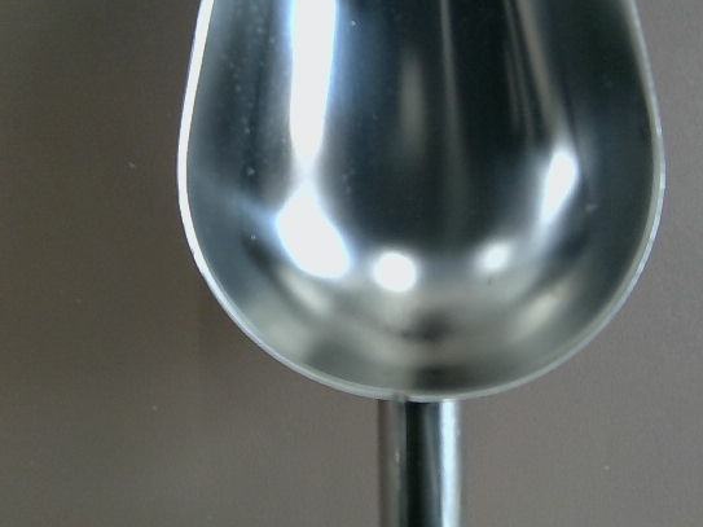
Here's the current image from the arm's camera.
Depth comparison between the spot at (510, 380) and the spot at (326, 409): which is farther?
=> The spot at (326, 409).
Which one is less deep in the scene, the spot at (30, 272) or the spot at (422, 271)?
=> The spot at (422, 271).
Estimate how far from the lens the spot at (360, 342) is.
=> 12.4 cm.
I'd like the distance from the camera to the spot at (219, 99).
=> 12.5 cm.
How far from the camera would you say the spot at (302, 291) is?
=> 12.5 cm.
